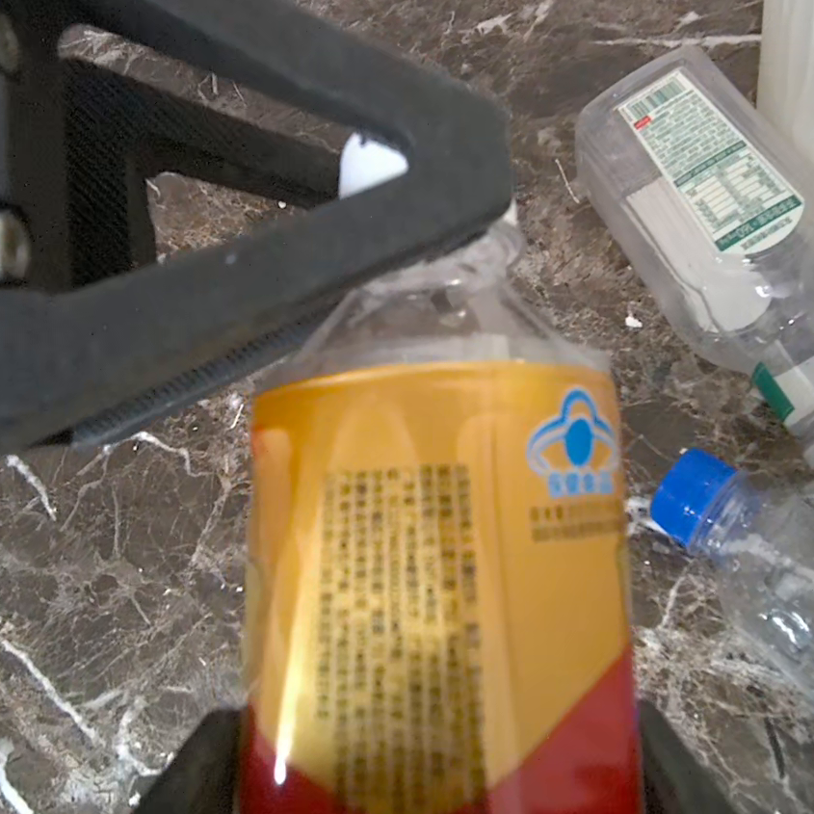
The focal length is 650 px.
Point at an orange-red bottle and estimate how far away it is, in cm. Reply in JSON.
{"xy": [438, 550], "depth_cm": 7.1}
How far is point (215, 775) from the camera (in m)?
0.077
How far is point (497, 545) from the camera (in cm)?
7.1
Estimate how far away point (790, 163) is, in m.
0.218
